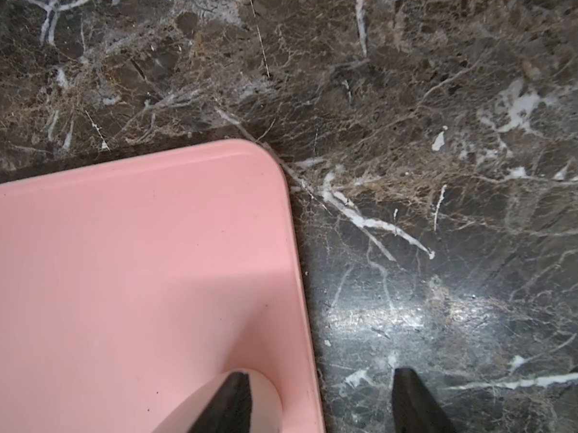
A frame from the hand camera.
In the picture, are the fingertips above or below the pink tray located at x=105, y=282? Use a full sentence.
The fingertips appear below the pink tray located at x=105, y=282 in the picture.
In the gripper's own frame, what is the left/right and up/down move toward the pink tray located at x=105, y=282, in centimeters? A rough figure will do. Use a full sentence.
It's 17 cm left and 8 cm down in the gripper's frame.
